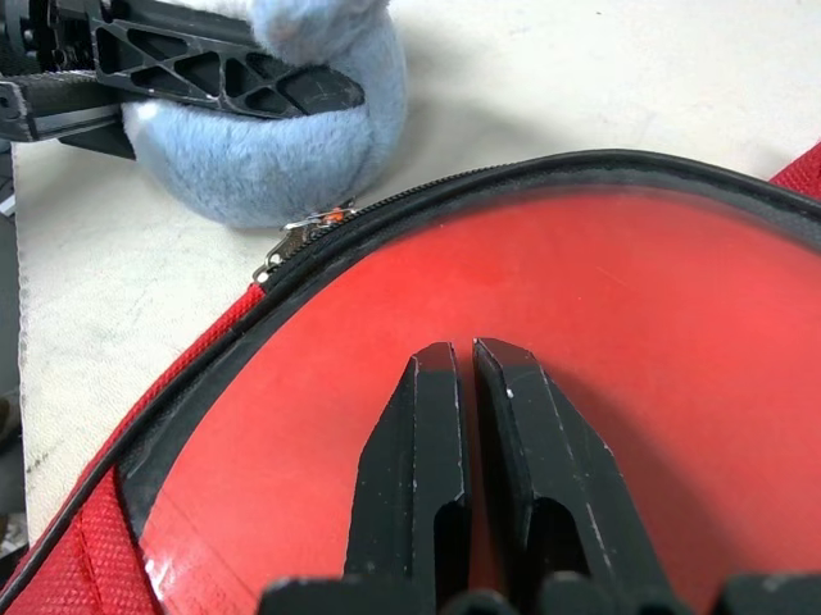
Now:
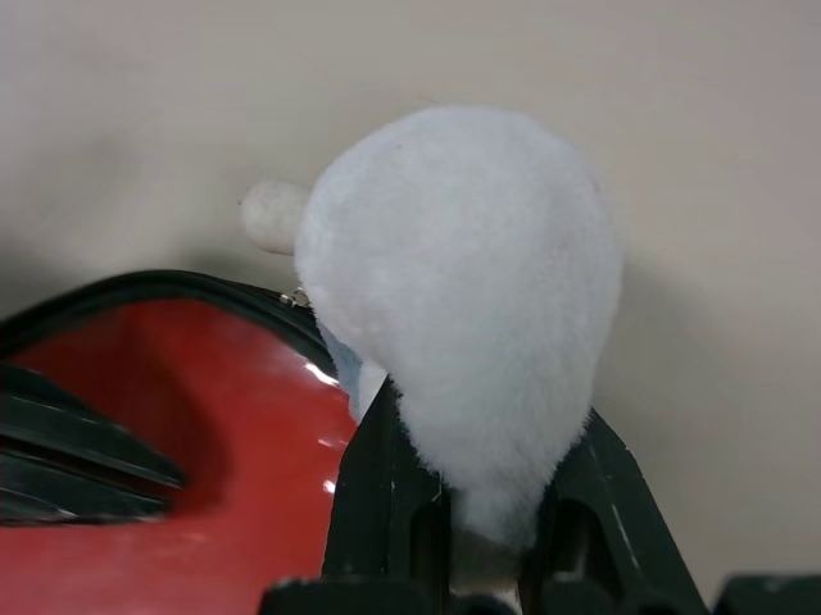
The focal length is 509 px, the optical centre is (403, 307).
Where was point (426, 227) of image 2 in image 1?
out of view
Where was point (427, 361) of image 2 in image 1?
out of view
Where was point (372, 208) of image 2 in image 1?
out of view
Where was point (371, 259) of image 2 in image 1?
out of view
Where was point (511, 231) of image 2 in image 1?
out of view
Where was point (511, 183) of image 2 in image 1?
out of view
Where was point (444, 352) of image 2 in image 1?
out of view
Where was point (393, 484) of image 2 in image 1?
on the gripper
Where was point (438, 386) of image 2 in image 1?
out of view
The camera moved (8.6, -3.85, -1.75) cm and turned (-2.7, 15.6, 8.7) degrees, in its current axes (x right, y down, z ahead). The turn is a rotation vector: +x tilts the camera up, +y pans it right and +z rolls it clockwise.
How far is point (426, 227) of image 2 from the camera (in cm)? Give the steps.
Match in image 1: out of view, so can't triangulate
Depth ≈ 6.3 cm
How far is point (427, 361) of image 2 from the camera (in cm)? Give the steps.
Match in image 1: out of view, so can't triangulate
Depth ≈ 6.1 cm
